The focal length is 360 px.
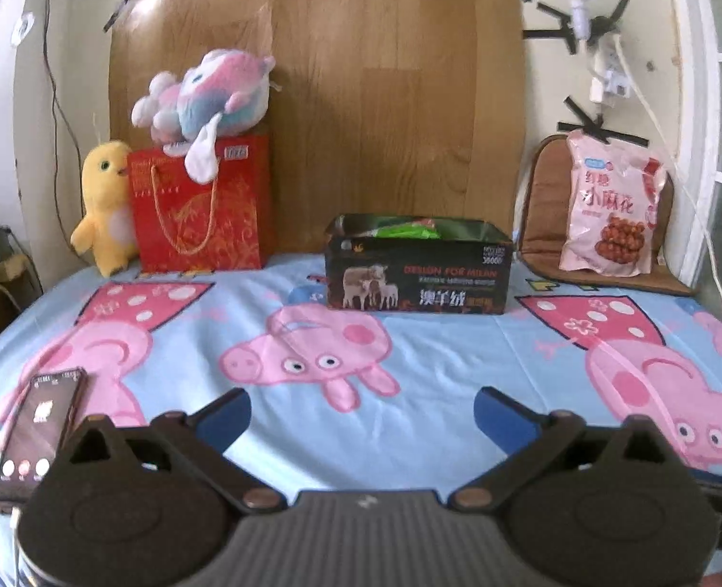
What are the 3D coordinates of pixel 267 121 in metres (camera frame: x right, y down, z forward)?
(-0.150, -0.276, 0.512)

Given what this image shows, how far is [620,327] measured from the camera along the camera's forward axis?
1.133 ft

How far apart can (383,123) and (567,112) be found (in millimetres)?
328

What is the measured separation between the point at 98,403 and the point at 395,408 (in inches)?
9.80

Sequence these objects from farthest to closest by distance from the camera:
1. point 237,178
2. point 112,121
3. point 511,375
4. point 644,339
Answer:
point 112,121
point 237,178
point 644,339
point 511,375

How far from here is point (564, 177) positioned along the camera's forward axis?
0.518 m

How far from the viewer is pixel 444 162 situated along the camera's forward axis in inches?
20.92

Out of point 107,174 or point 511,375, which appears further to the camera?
point 107,174

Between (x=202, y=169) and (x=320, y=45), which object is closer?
(x=202, y=169)

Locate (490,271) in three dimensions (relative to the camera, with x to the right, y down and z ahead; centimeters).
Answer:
(13.5, -2.4, 35.6)

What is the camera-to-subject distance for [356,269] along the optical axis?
14.45 inches

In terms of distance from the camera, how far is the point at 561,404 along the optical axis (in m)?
0.244

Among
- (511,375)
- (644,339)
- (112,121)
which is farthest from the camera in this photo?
(112,121)

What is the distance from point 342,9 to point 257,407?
557 millimetres

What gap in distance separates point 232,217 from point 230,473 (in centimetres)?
45.4

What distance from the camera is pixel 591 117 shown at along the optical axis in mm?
482

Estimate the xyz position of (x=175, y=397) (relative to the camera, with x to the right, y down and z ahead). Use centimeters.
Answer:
(-14.7, 8.1, 24.8)

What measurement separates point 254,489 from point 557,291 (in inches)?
18.90

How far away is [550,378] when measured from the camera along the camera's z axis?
27.4 centimetres

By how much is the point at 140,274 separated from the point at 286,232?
0.831 ft

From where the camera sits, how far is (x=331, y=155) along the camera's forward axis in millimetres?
535

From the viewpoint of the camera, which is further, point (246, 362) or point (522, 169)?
point (522, 169)

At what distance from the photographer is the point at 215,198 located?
17.80 inches
